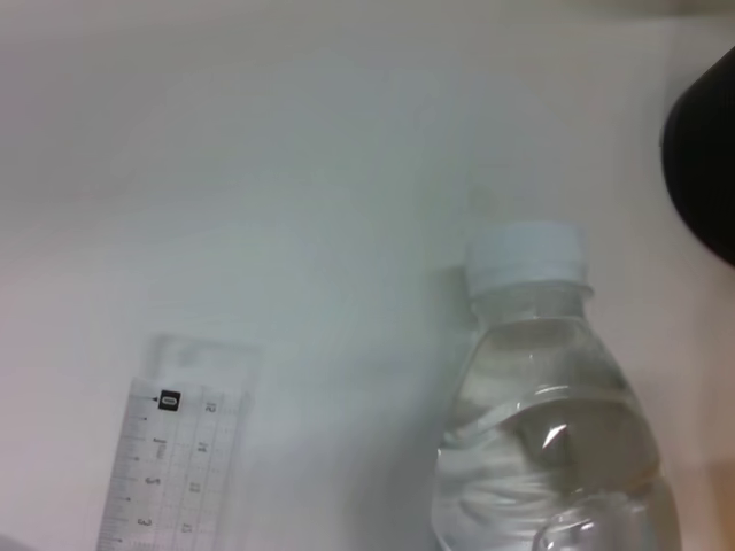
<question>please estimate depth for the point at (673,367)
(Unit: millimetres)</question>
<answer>About 221 millimetres.</answer>
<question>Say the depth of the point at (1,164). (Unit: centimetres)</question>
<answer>About 21.1 centimetres.</answer>
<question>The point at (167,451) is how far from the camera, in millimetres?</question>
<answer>About 197 millimetres.</answer>
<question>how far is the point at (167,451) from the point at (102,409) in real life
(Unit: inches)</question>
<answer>About 0.9 inches.</answer>
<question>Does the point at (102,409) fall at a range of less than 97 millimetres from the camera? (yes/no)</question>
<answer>No.</answer>
